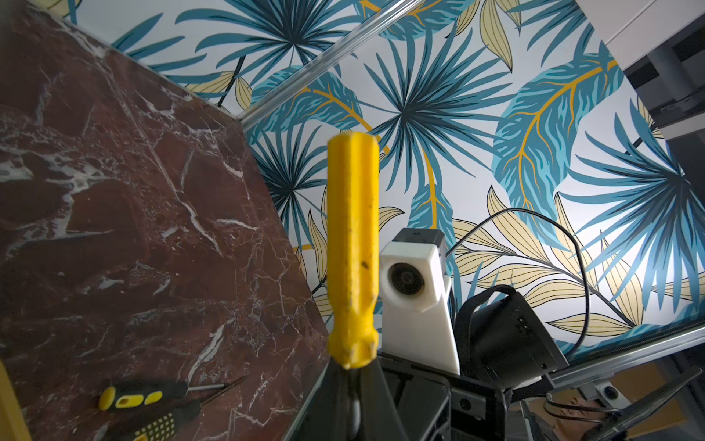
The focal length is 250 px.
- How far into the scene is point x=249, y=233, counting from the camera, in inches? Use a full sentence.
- Seen from the camera, point x=249, y=233 lies at a depth of 22.9 inches.
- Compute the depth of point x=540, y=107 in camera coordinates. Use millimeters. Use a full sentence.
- The distance between the lens and point x=540, y=107 is 634 millimeters.
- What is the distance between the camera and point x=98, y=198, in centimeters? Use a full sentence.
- Point x=98, y=198 is at a depth of 32.0 centimeters.
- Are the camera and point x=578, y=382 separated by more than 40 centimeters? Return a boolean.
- True
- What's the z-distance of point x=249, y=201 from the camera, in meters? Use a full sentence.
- From the lens, point x=249, y=201 is about 0.636 meters away.
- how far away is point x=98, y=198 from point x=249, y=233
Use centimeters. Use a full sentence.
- The distance separating point x=249, y=233 and point x=98, y=198 is roughly 28.2 centimeters.
